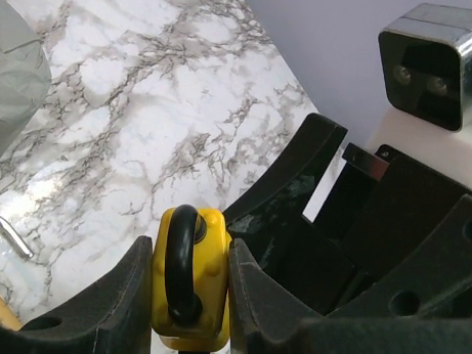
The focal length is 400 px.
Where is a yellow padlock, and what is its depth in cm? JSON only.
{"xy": [192, 325], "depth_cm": 11.6}
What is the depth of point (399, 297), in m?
0.133
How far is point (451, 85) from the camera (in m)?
0.151
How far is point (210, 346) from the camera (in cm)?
12.7
